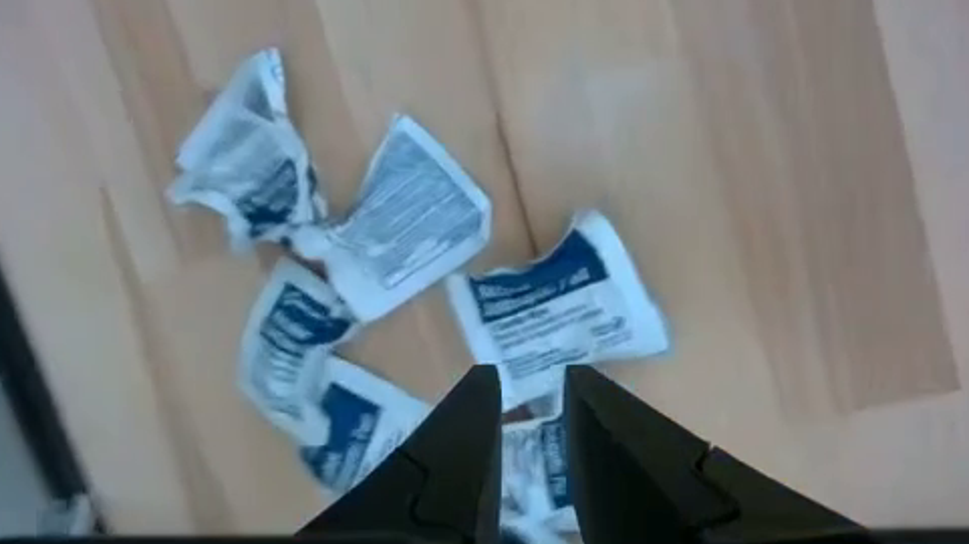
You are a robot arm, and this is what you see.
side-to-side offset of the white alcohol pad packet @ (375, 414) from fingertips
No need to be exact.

4 centimetres left

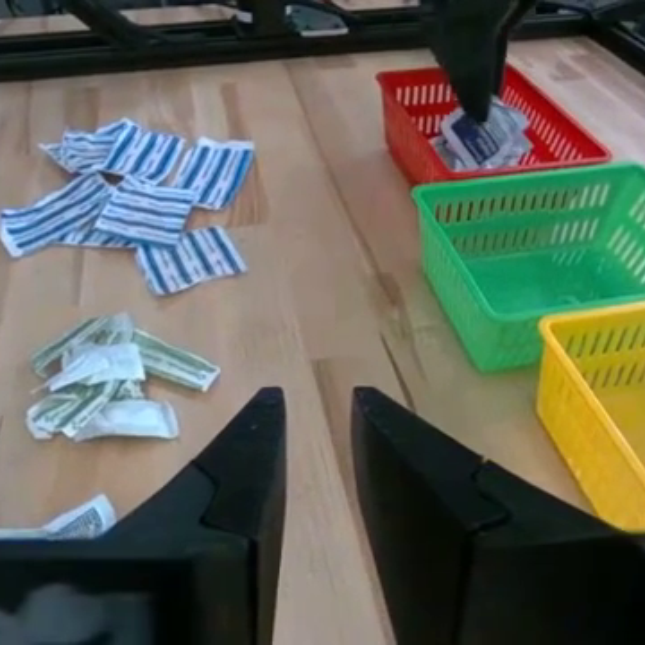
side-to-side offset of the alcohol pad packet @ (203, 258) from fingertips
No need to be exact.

6 centimetres left

